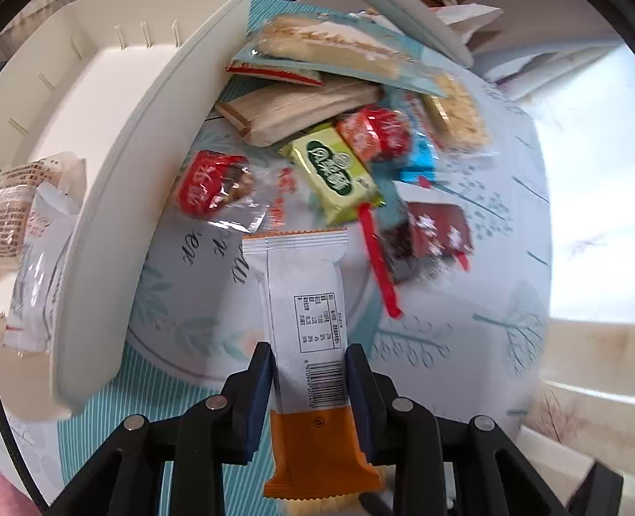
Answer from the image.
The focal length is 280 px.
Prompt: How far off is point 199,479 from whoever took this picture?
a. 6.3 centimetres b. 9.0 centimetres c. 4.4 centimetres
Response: c

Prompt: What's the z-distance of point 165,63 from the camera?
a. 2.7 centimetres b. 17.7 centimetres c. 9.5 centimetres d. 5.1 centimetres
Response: c

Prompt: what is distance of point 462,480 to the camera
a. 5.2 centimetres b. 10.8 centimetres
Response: a

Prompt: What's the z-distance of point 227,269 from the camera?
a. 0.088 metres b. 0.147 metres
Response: b

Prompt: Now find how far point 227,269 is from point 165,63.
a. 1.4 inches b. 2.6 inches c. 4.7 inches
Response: c

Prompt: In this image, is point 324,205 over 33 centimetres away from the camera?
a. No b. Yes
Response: a

